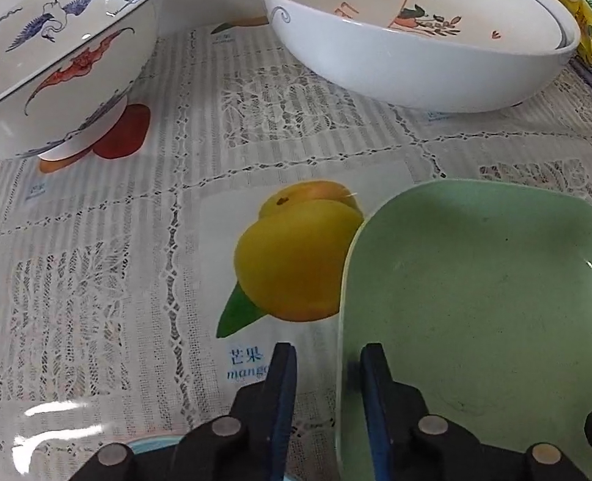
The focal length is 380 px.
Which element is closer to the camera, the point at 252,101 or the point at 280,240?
the point at 280,240

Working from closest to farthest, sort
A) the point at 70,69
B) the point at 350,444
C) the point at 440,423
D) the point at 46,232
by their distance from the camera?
1. the point at 440,423
2. the point at 350,444
3. the point at 70,69
4. the point at 46,232

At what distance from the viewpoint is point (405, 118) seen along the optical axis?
0.200 m

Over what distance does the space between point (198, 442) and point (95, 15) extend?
0.289 m

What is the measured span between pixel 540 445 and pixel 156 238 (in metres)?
0.163

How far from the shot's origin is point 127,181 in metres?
0.185

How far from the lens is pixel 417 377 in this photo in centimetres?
12.5

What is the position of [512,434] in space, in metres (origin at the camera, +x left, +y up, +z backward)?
(-0.080, -0.073, -0.110)

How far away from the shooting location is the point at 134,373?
133mm

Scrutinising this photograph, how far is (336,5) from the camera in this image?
232mm

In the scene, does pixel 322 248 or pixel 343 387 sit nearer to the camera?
pixel 343 387

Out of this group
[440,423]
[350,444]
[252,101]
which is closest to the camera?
[440,423]

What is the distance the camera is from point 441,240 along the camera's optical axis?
0.144 metres

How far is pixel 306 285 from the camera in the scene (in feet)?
0.478

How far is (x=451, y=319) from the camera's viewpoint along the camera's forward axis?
13.5cm

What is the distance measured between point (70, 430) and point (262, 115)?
18.6 cm

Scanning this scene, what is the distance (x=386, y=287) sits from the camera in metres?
0.137

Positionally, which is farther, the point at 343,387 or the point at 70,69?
the point at 70,69

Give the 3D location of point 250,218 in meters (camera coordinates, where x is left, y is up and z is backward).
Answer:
(0.020, 0.010, -0.163)

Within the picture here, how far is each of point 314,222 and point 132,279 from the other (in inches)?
3.27

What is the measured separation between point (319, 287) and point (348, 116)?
106 millimetres

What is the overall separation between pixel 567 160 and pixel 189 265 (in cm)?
21.3

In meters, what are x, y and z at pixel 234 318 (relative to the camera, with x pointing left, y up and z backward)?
(0.024, -0.030, -0.142)
